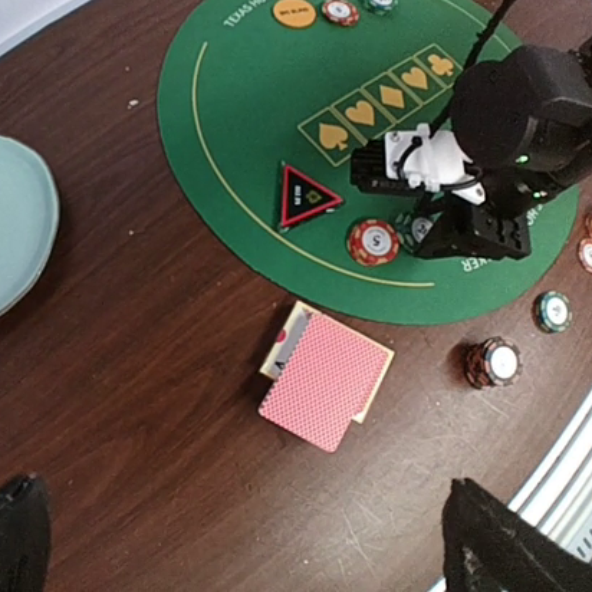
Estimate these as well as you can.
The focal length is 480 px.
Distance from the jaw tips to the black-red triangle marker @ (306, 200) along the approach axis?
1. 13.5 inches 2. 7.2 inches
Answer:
1. 13.5 inches
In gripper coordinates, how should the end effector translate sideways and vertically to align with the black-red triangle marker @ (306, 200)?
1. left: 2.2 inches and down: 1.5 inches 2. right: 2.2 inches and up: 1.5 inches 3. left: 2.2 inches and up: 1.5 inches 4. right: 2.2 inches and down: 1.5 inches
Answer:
4. right: 2.2 inches and down: 1.5 inches
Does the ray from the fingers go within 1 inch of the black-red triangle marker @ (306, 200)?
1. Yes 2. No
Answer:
2. No
